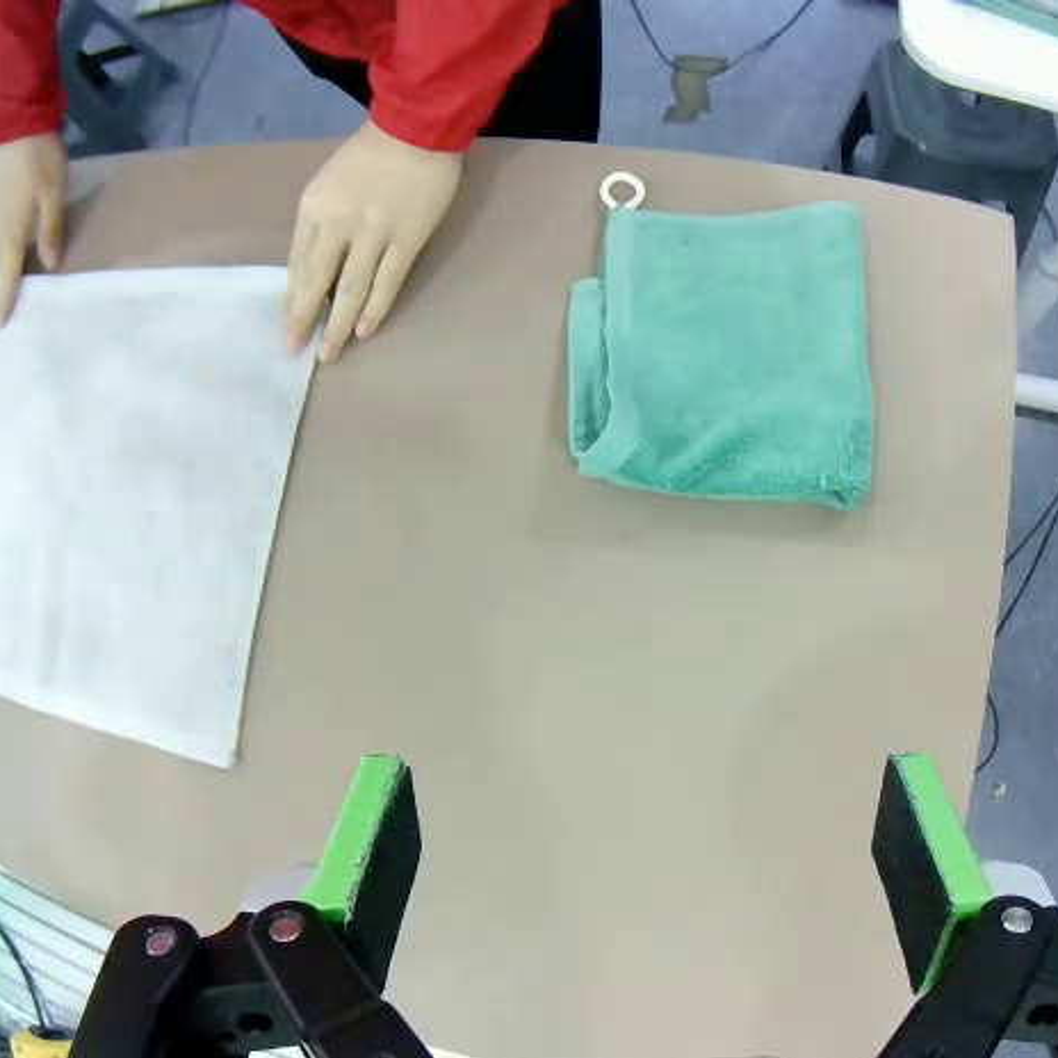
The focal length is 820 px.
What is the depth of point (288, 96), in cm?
160.8
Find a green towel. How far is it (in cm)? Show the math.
Position in the image: (719, 329)
Edge pixels: (568, 355), (867, 355)
Span in pixels = 867 − 568 = 299 px
Actual span ≈ 17.6 cm
Depth = focal length × actual span / span in pixels = 820 × 17.6 / 299 = 48.3 cm
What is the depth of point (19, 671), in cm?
50.3
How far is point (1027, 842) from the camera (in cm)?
126.1
